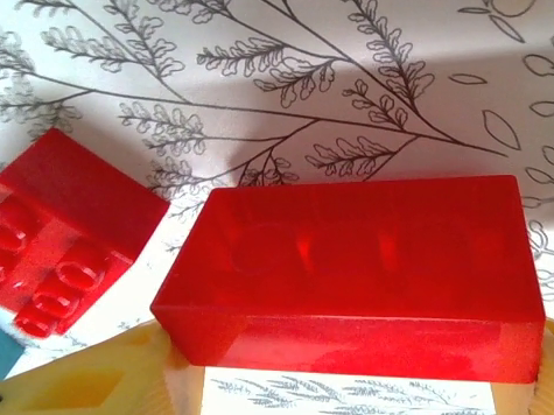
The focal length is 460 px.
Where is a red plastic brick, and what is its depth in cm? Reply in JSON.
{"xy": [404, 279], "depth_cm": 7.7}
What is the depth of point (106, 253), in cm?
9.8
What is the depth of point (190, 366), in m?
0.087
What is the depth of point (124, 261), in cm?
9.9
